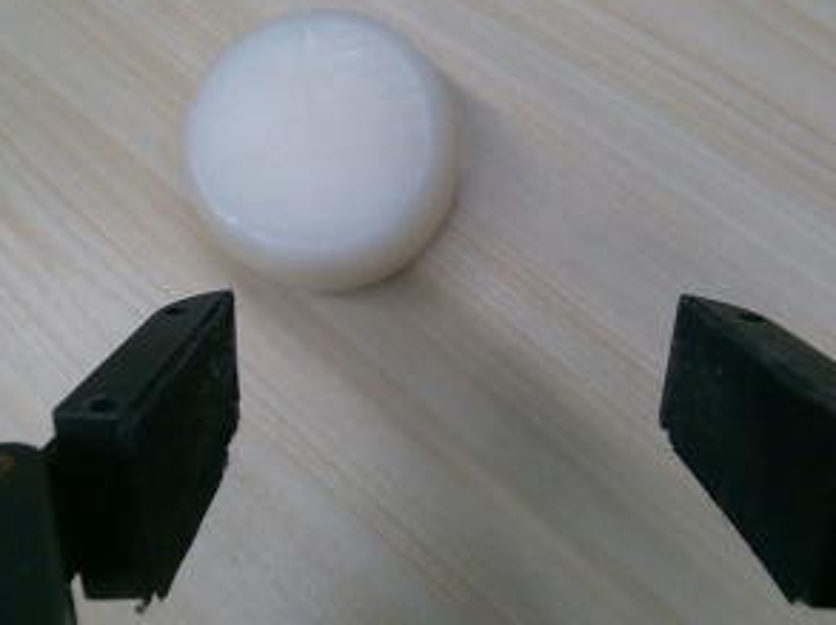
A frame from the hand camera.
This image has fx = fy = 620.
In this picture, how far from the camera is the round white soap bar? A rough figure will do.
139 millimeters

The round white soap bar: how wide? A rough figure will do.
60 millimeters

